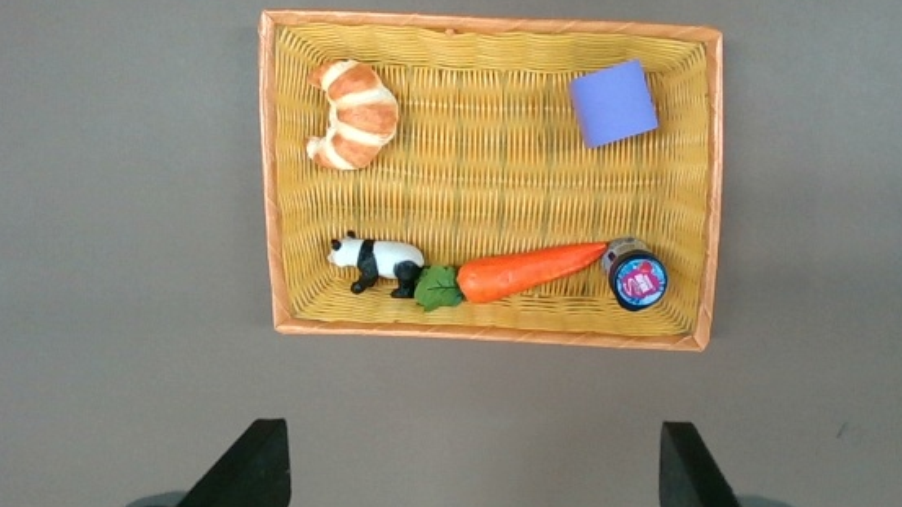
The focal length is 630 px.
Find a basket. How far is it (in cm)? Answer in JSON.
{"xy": [488, 171], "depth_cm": 61.1}
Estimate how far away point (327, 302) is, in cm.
59.4
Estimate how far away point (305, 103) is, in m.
0.585
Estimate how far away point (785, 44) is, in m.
0.596
